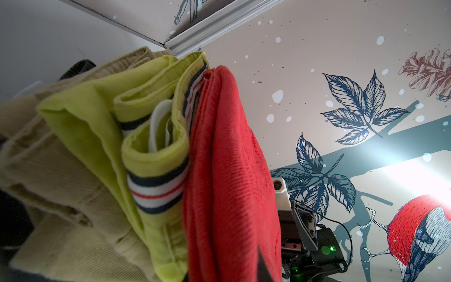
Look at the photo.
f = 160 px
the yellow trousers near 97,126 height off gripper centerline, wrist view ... Up 58 mm.
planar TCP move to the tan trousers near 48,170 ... Left 76 mm; up 45 mm.
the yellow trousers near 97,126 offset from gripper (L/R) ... Left 62 mm.
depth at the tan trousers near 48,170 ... 68 mm.
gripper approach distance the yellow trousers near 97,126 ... 8 mm.
